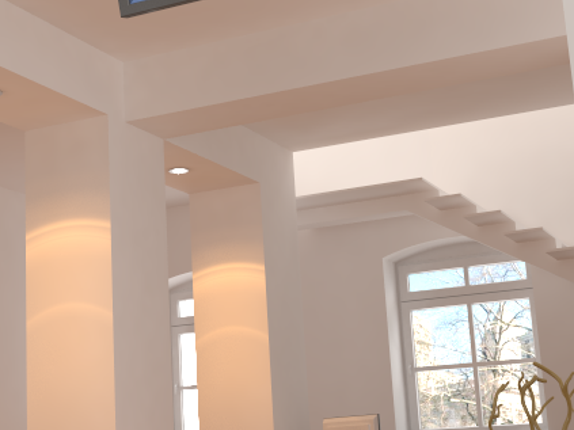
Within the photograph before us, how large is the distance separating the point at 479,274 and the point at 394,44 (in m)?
6.18

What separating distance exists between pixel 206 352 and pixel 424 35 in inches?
139

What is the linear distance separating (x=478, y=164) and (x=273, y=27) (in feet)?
13.0

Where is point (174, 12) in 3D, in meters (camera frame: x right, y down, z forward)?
(-0.65, -1.17, 6.89)

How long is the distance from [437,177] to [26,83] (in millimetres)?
5021

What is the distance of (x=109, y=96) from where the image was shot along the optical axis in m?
7.44

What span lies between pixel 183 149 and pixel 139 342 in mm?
1563

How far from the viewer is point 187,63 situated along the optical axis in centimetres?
746

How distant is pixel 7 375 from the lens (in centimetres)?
1042

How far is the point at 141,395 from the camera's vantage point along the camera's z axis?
733 centimetres

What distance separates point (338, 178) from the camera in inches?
443

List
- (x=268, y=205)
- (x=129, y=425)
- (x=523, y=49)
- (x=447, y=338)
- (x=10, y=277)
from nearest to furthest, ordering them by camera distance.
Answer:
(x=523, y=49) < (x=129, y=425) < (x=268, y=205) < (x=10, y=277) < (x=447, y=338)

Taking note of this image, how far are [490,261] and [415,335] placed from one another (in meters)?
2.23

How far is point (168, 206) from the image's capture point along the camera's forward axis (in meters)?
11.9

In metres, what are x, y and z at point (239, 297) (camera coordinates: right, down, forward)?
(-0.37, 0.64, 9.31)

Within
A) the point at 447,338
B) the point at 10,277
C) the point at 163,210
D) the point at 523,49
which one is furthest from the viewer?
the point at 447,338

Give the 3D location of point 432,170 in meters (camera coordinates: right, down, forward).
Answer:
(1.29, -0.40, 10.89)

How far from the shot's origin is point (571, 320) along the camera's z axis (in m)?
10.2

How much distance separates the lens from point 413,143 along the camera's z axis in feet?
36.1

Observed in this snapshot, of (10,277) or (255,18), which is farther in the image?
(10,277)

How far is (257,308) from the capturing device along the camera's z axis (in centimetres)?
924

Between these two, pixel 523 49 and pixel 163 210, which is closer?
pixel 523 49

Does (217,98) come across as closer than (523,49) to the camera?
No
